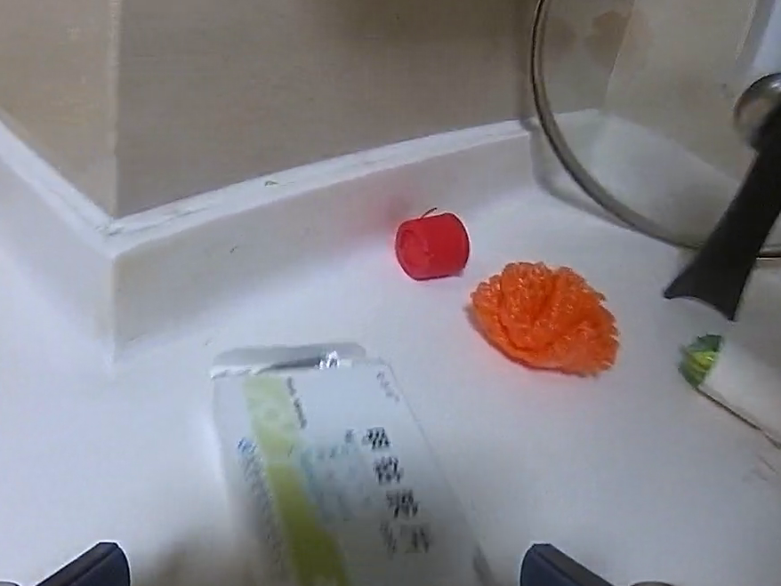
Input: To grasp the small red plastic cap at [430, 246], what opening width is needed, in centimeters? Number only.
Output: 4.1
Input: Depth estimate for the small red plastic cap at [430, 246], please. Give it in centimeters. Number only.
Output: 34.0
